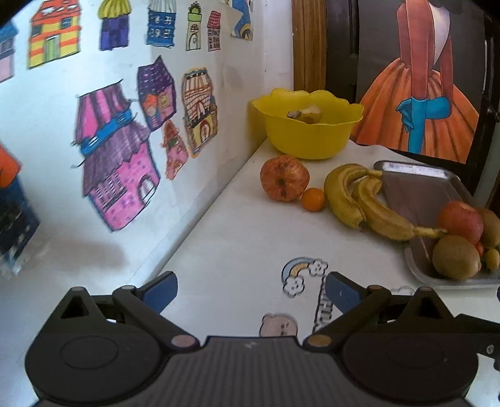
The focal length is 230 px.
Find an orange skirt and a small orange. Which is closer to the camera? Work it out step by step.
Orange skirt: pixel (394, 88), depth ≈ 57.8 cm
Small orange: pixel (313, 198), depth ≈ 29.3 cm
Comparison: 29.3 < 57.8
Closer to the camera: small orange
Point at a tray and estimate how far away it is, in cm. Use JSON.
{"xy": [417, 190], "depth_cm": 33.8}
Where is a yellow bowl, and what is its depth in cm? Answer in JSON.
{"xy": [309, 141], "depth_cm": 37.1}
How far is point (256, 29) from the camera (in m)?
0.367
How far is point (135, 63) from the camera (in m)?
0.139
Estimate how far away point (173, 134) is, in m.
0.215
